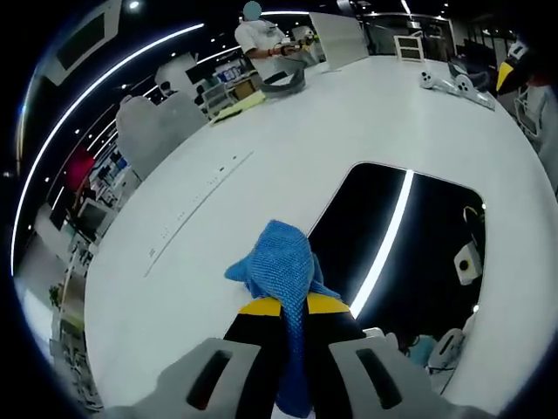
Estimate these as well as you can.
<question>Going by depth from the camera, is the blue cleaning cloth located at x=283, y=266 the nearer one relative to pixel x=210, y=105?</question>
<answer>Yes.</answer>
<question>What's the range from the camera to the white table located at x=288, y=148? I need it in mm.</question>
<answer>287 millimeters.</answer>
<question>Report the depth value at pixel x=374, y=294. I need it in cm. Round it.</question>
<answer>11 centimeters.</answer>
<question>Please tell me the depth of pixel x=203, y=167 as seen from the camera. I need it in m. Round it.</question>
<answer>0.38 meters.</answer>
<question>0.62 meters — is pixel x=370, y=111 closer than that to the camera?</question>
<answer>Yes.</answer>
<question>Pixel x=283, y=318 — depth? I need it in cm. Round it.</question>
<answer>8 centimeters.</answer>
